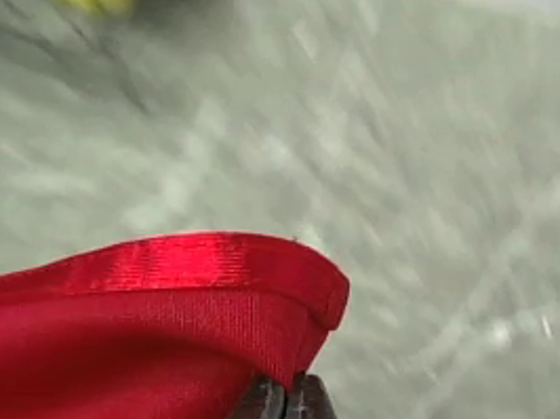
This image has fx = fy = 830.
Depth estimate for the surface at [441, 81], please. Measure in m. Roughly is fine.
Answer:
0.65m.
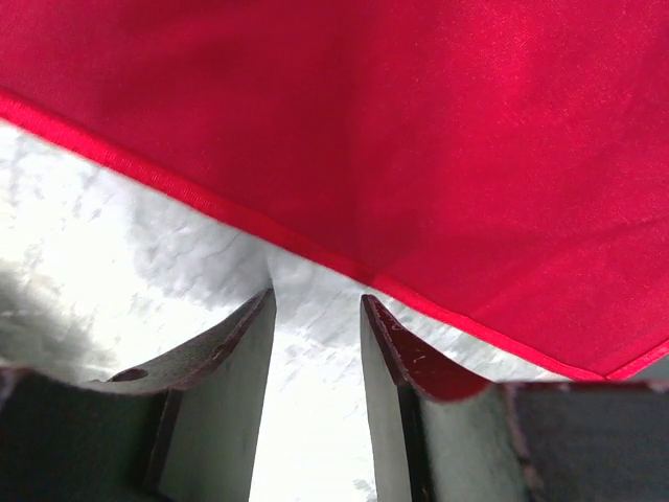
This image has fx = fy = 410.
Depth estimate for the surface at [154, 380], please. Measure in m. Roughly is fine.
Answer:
0.07m.
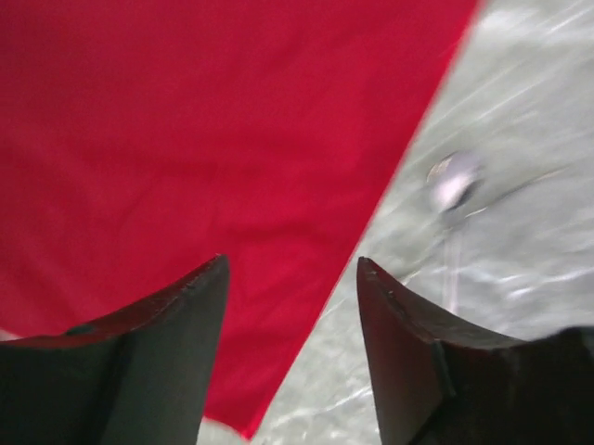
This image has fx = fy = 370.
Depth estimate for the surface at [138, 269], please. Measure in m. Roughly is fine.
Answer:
0.33m.
